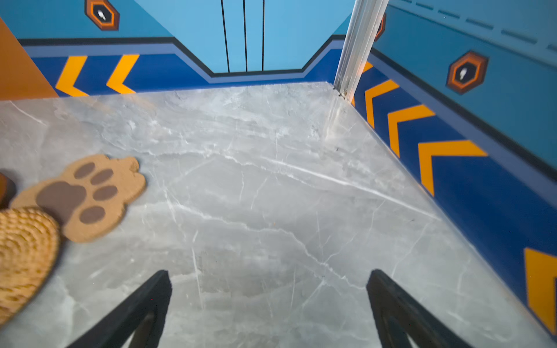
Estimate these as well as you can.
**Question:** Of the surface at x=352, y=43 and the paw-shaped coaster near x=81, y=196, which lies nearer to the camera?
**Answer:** The paw-shaped coaster near x=81, y=196 is the nearer one.

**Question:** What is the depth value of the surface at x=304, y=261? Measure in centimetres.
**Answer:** Around 19.1 cm.

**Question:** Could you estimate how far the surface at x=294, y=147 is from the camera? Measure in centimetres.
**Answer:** Its depth is about 29.5 cm.

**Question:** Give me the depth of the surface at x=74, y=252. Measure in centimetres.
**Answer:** Roughly 18.5 cm.

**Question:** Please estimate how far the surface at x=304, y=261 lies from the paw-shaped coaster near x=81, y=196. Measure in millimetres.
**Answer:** About 250 mm apart.

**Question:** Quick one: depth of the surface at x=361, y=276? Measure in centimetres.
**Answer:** That's 18.5 cm.

